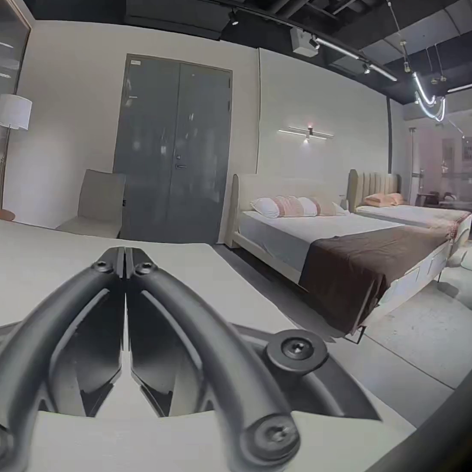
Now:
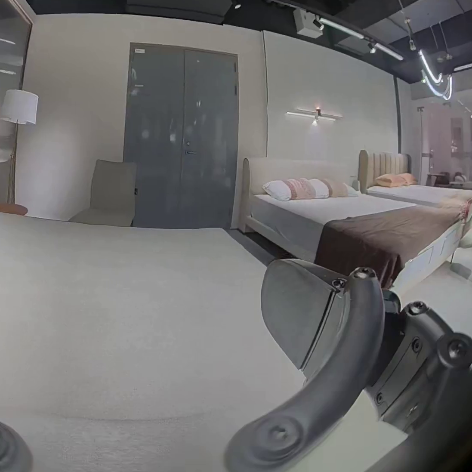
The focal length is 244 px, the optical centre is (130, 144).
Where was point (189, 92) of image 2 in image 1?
[182, 106]
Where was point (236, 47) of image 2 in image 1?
[231, 63]
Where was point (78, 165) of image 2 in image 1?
[67, 173]
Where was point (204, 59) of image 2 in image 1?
[198, 74]
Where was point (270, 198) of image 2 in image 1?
[258, 215]
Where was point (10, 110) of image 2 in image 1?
[3, 114]
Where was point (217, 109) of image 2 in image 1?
[209, 124]
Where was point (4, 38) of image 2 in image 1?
[1, 41]
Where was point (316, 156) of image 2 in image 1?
[305, 175]
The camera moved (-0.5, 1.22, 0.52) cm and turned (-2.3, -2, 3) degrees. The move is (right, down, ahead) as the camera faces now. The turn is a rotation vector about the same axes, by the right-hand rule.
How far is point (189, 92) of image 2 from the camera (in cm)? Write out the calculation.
In image 1: (182, 106)
Lens distortion: small
Corrected for the turn = (182, 106) rotated by (2.3, 2, -3) degrees = (189, 93)
Parallax in y = 93 - 92 = 1 px, too small to triangulate
Depth ≈ 297.5 cm
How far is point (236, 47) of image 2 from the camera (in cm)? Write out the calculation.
In image 1: (231, 63)
Lens distortion: too large to triangulate
Depth ≈ 300.0 cm
